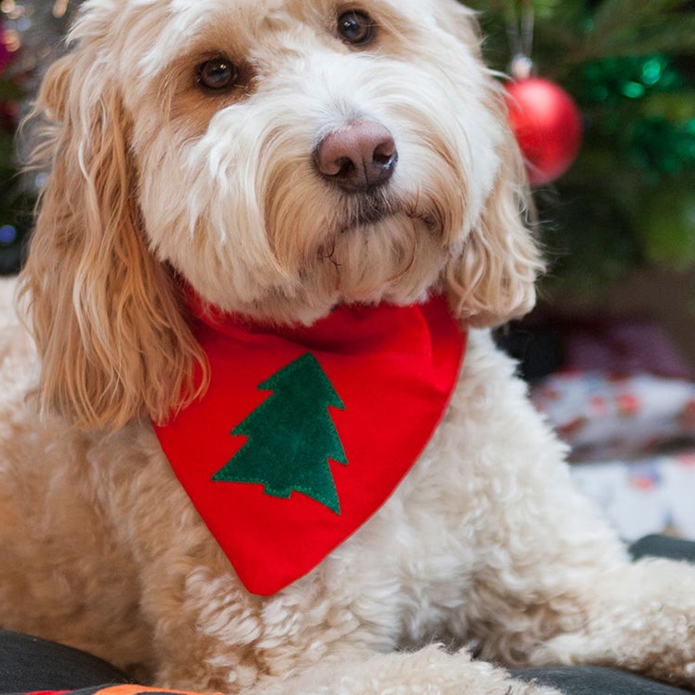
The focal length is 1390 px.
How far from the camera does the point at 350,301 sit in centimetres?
165

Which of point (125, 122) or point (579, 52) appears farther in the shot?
point (579, 52)

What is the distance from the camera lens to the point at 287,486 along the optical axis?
1642 mm

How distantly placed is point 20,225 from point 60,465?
108 cm

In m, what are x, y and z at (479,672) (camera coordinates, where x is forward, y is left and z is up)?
(1.48, -0.14, -0.35)

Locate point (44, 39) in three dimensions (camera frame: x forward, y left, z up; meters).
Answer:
(2.38, 0.52, 0.53)

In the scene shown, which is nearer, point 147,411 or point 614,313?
point 147,411

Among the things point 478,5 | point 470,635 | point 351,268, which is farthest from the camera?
point 478,5

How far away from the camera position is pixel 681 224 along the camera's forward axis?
8.96 feet

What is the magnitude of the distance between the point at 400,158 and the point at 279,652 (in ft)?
1.97

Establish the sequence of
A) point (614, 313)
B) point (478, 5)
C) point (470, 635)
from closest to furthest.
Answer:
point (470, 635) → point (478, 5) → point (614, 313)

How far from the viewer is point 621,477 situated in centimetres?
267

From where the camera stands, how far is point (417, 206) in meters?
1.54

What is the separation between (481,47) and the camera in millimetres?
1927

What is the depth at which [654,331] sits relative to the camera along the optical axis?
11.5 feet

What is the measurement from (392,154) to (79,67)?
481 millimetres

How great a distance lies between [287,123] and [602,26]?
1099 millimetres

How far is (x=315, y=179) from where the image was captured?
149cm

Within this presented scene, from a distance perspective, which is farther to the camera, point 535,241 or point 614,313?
point 614,313

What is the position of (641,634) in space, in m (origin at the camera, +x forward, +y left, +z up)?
(1.69, -0.36, -0.35)

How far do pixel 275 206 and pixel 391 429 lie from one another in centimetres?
34

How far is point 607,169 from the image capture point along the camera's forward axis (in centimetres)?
282

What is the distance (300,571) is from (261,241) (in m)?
0.40
